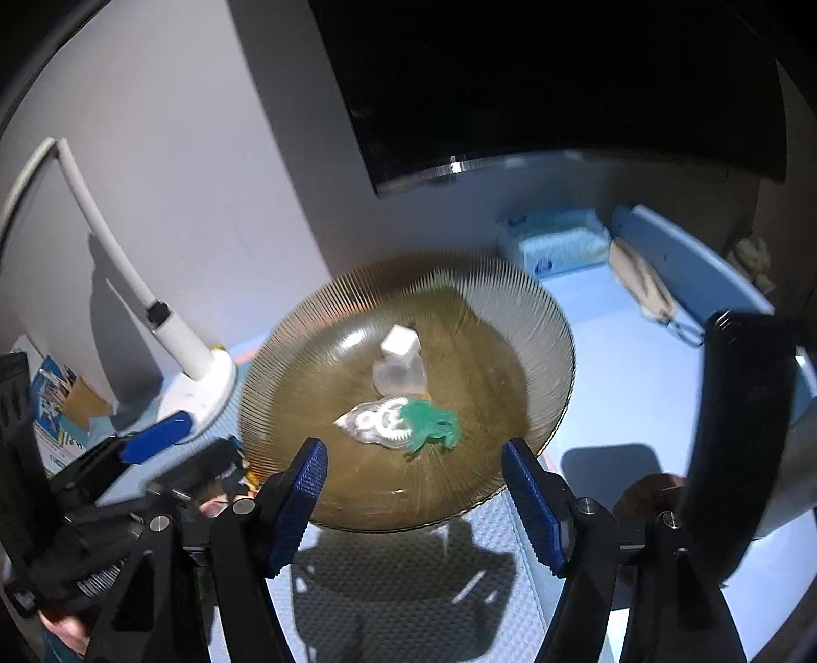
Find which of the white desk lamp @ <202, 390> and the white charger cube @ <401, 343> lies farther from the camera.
The white desk lamp

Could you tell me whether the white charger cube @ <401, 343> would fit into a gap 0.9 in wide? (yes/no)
No

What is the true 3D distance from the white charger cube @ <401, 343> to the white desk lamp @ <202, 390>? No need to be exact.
Approximately 29 cm

